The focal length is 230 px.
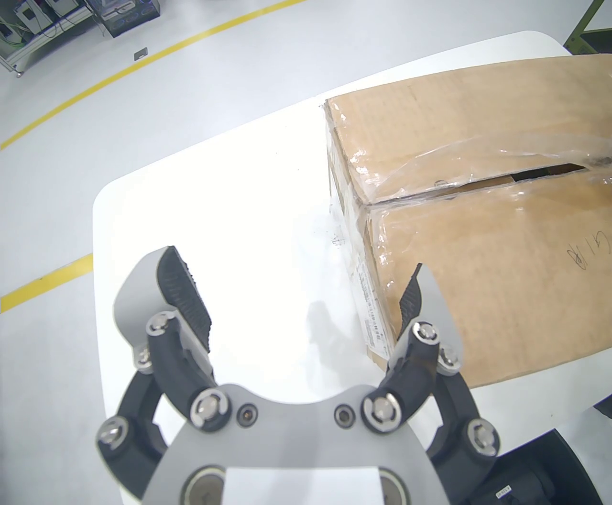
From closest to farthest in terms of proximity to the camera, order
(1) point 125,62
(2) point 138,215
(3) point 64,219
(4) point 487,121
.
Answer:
(4) point 487,121
(2) point 138,215
(3) point 64,219
(1) point 125,62

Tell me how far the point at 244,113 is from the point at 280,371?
1.436 metres

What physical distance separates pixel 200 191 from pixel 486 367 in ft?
1.442

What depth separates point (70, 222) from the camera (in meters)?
1.265

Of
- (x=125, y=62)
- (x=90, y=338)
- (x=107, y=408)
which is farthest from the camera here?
(x=125, y=62)

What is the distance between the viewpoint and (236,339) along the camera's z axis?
12.59 inches

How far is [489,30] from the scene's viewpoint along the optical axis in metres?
1.261

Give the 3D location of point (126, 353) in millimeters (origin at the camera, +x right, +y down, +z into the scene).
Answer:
(-262, 151, 338)

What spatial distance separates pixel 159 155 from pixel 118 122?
51.3 cm

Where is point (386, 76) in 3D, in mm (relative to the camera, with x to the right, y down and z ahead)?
(167, -338, 415)

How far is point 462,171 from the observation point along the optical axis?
16.8cm

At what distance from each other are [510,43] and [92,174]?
195.6cm

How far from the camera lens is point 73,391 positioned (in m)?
0.947

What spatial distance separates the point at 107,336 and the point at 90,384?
96.7 centimetres

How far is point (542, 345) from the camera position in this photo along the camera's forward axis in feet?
0.446

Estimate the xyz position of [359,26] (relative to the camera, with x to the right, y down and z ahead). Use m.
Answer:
(0.407, -1.497, 1.398)

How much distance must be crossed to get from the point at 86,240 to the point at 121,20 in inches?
78.87

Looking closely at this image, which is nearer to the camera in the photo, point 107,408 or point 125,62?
point 107,408

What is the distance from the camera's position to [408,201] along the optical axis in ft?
0.530

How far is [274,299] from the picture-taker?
0.329 m

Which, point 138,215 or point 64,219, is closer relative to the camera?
point 138,215

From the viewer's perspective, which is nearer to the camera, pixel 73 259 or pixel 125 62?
pixel 73 259

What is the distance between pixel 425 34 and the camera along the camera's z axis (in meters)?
1.308
